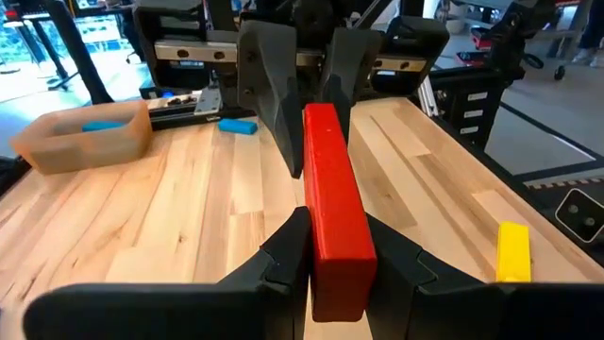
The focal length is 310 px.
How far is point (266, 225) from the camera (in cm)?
37.2
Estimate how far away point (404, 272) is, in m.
0.06
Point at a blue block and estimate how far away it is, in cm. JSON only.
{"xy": [231, 126], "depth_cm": 57.3}
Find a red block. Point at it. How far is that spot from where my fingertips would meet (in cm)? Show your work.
Where the fingertips would meet: pixel (333, 226), depth ≈ 11.0 cm
Red block: pixel (343, 277), depth ≈ 7.7 cm
Forward = object depth - fingertip depth = 7.7 - 11.0 = -3.3 cm
Right of the fingertips ≈ -0.1 cm
Down from the fingertips ≈ 0.7 cm
Distance = √(forward² + right² + down²) = √((-3.3)² + (-0.1)² + 0.7²) = 3.4 cm
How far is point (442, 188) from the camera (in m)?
0.40
